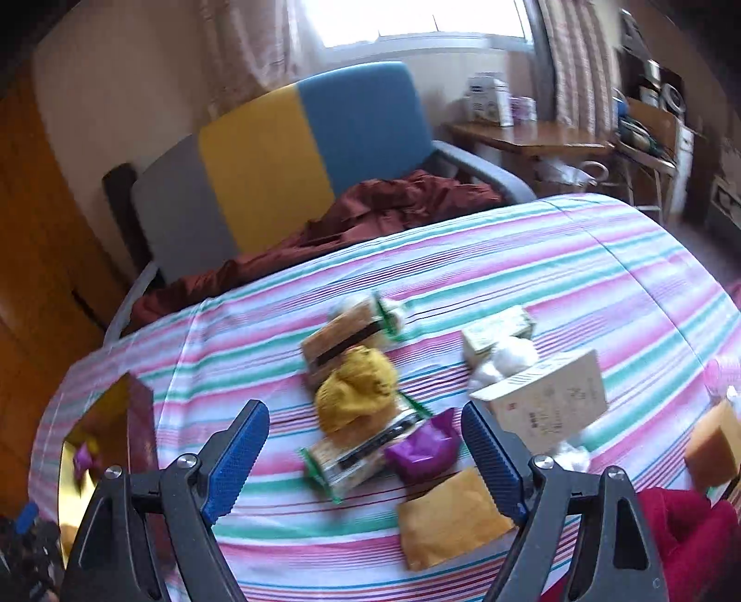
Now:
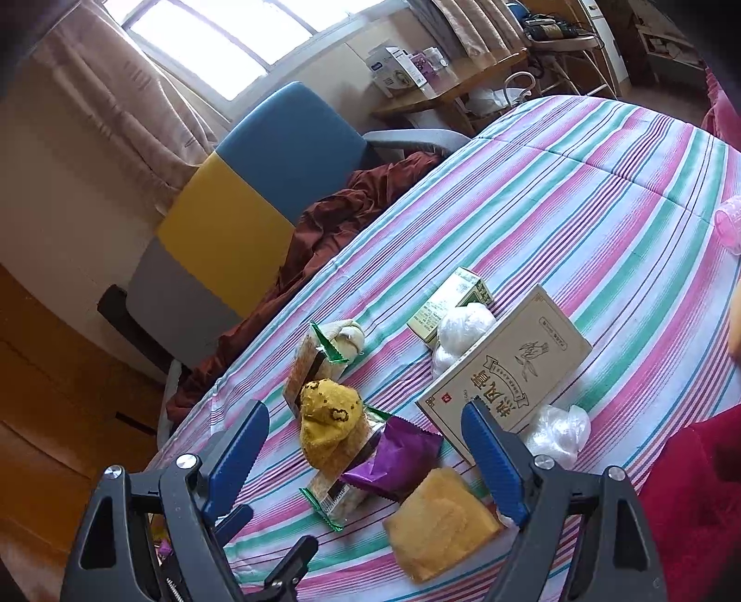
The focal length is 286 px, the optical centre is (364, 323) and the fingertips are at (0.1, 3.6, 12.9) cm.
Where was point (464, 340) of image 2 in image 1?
[513, 365]
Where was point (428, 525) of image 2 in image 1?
[454, 514]
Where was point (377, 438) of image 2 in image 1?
[408, 423]
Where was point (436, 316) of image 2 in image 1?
[490, 335]
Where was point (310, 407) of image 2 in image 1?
[356, 371]
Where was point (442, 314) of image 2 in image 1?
[497, 337]
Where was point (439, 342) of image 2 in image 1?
[489, 358]
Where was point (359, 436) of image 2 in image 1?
[385, 415]
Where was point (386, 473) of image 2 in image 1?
[431, 457]
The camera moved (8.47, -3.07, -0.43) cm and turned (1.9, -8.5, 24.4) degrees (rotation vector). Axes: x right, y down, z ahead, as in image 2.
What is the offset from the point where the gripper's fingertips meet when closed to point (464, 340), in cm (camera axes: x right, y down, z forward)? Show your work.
Match in image 1: (513, 365)
Lens distortion: too large to triangulate
Depth: about 19.0 cm
Right of the camera: about 7.0 cm
Down from the camera: about 1.2 cm
Offset = (right, down, depth) - fingertips = (7.0, 1.2, 19.0) - (0.1, 3.6, 12.9) = (6.9, -2.4, 6.1) cm
Between the fingers? no
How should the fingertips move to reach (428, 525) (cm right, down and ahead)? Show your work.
Match in image 1: (454, 514)
Lens distortion: too large to triangulate
Depth: about 13.2 cm
Right of the camera: about 3.7 cm
Down from the camera: about 11.7 cm
Offset = (right, down, depth) - fingertips = (3.7, 11.7, 13.2) - (0.1, 3.6, 12.9) = (3.6, 8.1, 0.3) cm
Between the fingers? no
